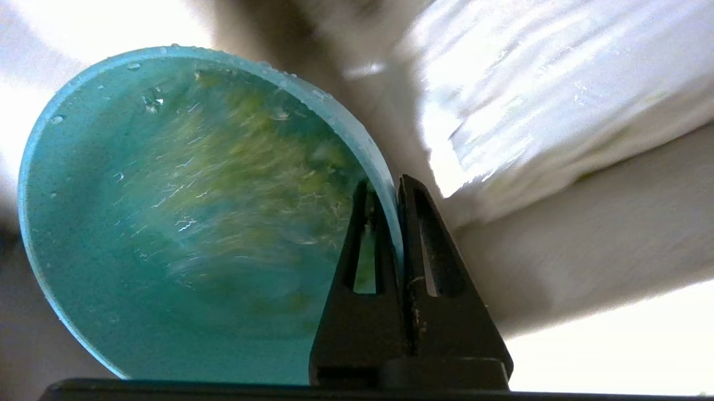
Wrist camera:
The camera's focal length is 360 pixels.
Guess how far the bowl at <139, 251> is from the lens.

around 0.154 m

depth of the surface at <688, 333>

around 0.258 m

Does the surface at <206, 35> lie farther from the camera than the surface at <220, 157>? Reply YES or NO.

YES

